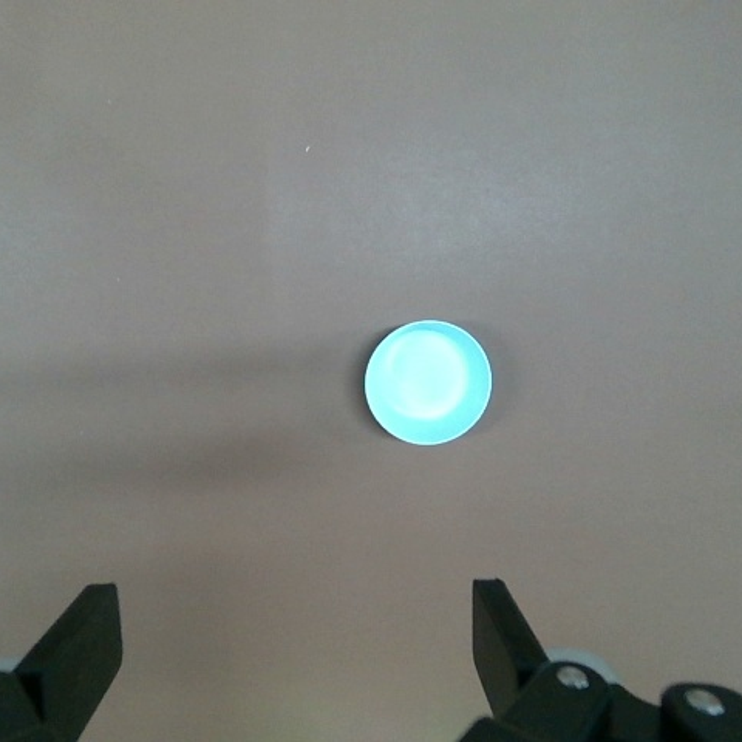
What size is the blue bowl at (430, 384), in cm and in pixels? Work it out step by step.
True size ≈ 12.5 cm
Opposite edges: (364, 383), (492, 383)
Size in the image = 492 - 364 = 128 px
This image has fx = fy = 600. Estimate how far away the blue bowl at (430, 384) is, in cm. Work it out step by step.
Depth = focal length * true size / size in the image = 600 * 12.5 / 128 = 58.6 cm
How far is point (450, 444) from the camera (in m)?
0.62
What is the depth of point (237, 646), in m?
0.67
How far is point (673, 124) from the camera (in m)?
0.57
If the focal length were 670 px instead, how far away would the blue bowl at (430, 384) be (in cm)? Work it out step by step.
Depth = focal length * true size / size in the image = 670 * 12.5 / 128 = 65.4 cm
